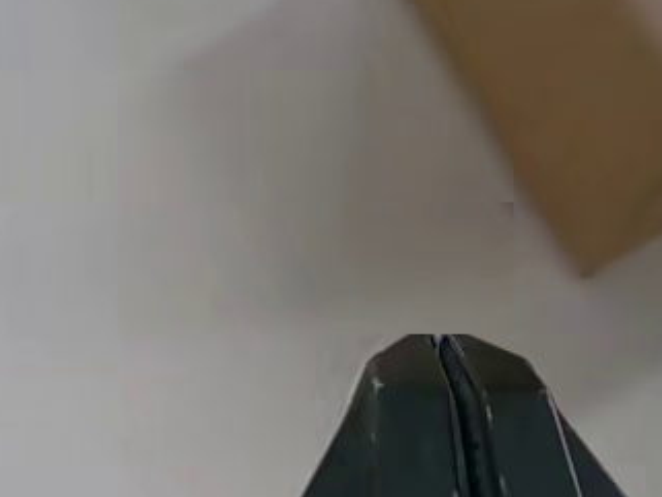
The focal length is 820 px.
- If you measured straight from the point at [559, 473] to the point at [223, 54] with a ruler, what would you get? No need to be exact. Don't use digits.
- Fourteen centimetres
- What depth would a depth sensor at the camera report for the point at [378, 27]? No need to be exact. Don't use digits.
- Nineteen centimetres
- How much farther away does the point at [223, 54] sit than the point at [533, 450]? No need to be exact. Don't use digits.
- Twelve centimetres
